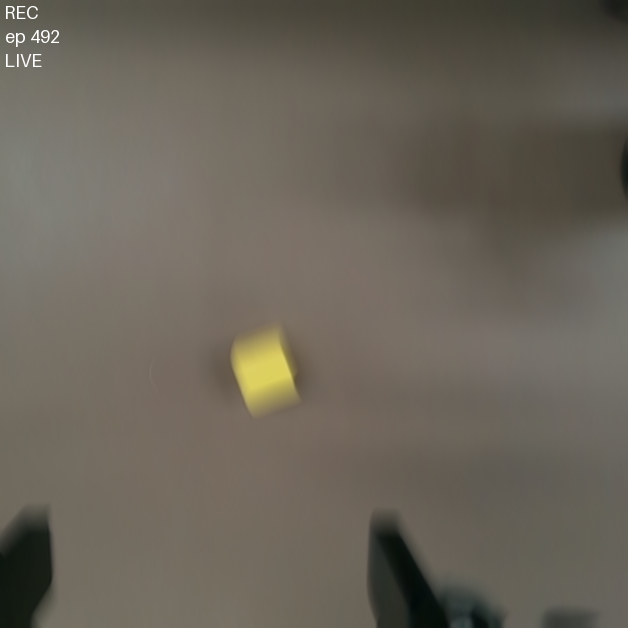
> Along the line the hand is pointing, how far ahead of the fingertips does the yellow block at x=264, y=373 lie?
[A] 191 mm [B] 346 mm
[B] 346 mm
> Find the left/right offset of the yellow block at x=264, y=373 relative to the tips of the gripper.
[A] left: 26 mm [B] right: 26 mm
[B] right: 26 mm
